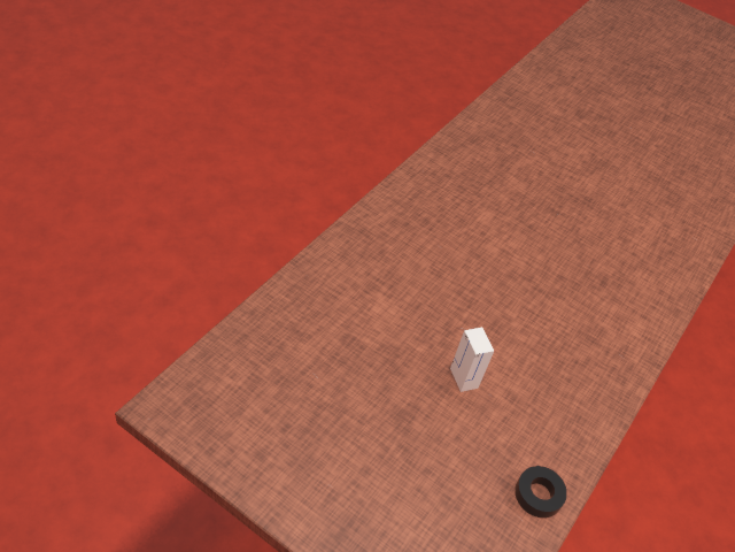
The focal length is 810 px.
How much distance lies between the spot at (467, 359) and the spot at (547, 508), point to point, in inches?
9
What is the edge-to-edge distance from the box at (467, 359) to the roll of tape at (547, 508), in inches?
6
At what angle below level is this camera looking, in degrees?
48
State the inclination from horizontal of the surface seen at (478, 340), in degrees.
1
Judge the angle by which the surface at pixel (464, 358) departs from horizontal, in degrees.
90
